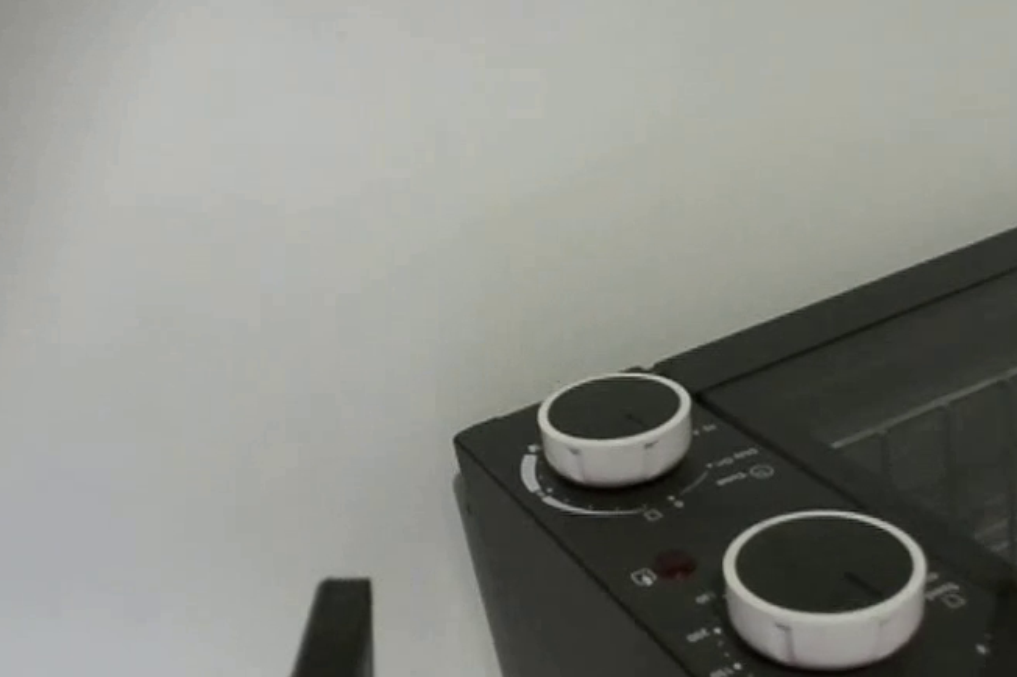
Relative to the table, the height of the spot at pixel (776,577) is 149 millimeters.
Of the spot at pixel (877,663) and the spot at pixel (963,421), the spot at pixel (877,663) is higher.
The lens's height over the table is 329 millimeters.
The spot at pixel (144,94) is 0 millimeters above the table.
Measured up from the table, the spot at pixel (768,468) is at 91 millimeters.
